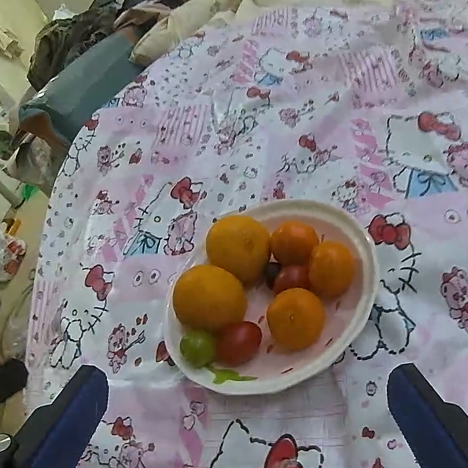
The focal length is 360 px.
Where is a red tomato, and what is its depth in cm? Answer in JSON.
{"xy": [240, 339], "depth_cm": 28.0}
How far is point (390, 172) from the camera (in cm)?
32.8
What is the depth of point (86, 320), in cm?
37.4
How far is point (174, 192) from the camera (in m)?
0.453
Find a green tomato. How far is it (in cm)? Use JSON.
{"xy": [198, 347], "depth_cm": 27.5}
